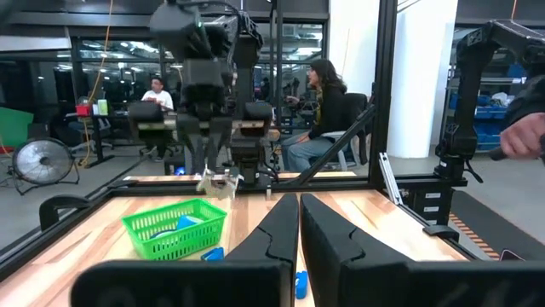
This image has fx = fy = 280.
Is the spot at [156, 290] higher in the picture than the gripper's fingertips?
no
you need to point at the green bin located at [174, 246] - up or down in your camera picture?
down
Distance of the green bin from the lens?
443 mm
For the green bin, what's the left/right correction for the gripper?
171 mm to the left
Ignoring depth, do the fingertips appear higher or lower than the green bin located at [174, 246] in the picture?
higher
